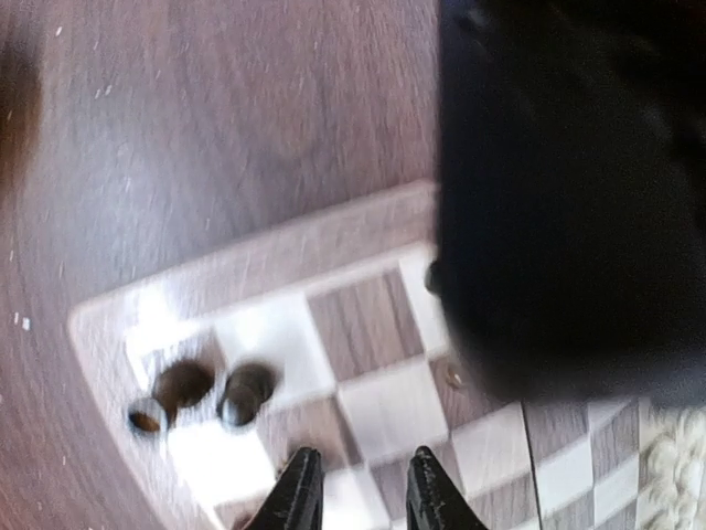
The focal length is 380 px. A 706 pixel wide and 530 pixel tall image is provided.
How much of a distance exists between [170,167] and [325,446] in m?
0.116

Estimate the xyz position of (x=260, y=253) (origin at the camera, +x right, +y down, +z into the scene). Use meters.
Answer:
(-0.029, -0.003, 0.108)

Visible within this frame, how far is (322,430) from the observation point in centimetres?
11.1

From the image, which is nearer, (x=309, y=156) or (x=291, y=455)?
(x=291, y=455)

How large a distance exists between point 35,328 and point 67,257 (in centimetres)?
3.9

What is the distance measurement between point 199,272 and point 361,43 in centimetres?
10.8

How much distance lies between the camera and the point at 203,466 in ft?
0.355

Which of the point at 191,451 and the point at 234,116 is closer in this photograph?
the point at 191,451

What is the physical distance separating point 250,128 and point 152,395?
99 millimetres

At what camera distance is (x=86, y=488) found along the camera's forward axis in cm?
12.6

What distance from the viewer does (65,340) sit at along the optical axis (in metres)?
0.125

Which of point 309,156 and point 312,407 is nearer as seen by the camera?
point 312,407

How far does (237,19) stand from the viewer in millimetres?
130

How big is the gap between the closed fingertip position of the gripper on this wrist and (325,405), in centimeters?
2.4

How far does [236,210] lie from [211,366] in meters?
0.057

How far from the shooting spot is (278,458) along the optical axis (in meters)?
0.110

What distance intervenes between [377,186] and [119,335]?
0.105m

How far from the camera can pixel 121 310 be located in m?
0.105

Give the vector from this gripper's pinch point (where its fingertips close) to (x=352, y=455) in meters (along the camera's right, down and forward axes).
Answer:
(-0.004, 0.009, 0.020)

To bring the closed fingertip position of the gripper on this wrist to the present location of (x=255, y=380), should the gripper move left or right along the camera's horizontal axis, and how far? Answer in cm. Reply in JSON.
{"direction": "left", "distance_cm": 3.0}

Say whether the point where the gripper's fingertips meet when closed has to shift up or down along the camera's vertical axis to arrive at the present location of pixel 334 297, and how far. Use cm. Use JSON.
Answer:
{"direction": "up", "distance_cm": 4.4}

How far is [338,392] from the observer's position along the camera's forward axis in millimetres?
112

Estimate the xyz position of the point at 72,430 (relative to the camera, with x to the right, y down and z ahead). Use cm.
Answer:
(-13.2, 7.7, 12.6)

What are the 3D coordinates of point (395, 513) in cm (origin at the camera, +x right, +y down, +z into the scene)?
(1.3, 9.1, 11.5)

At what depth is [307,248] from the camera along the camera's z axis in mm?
110
